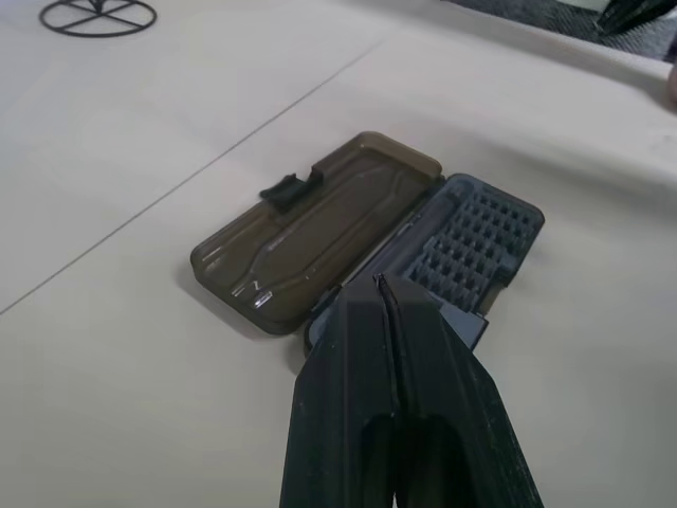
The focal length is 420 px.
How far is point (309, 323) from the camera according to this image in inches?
9.28

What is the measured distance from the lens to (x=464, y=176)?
324mm

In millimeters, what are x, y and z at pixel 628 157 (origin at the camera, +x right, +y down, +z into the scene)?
(279, -95, 396)

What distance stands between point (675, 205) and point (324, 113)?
0.317 metres

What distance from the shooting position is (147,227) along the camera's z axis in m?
0.278

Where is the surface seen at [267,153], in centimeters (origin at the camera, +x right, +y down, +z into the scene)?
(-5.8, -8.3, 34.1)

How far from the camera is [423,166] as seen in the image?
334 mm

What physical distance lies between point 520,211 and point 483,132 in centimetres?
12.5

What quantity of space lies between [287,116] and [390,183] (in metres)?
0.125

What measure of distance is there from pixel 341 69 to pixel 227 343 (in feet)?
1.117

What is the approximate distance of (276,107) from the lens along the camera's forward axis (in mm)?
387

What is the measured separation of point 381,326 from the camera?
7.1 centimetres

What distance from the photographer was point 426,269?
0.852ft

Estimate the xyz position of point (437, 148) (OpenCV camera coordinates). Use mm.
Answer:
(88, -95, 370)

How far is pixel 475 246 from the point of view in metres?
0.282

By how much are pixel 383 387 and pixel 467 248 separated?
229 mm

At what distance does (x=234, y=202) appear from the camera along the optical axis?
300mm

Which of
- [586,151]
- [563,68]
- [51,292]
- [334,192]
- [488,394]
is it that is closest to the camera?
[488,394]

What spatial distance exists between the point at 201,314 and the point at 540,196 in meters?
0.275

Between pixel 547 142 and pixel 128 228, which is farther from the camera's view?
pixel 547 142

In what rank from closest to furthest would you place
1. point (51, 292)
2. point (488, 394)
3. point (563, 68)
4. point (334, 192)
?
point (488, 394), point (51, 292), point (334, 192), point (563, 68)

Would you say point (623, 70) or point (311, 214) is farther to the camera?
point (623, 70)
